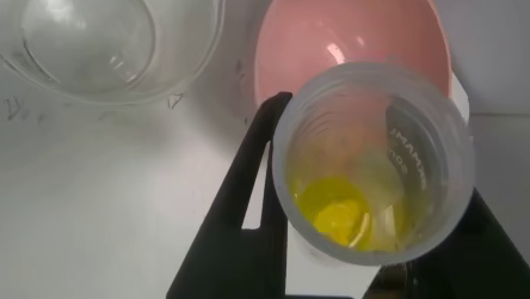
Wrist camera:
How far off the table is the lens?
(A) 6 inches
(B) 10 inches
(B) 10 inches
